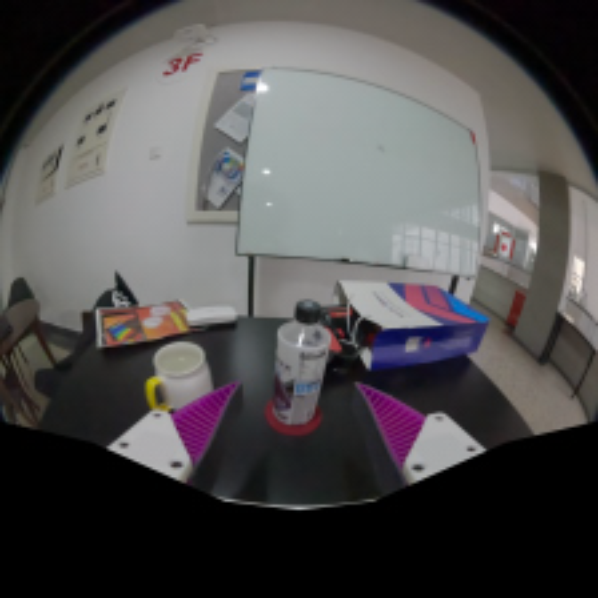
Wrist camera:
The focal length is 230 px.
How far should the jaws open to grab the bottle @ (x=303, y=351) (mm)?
approx. 58 mm
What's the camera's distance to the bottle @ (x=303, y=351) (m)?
approx. 0.257 m
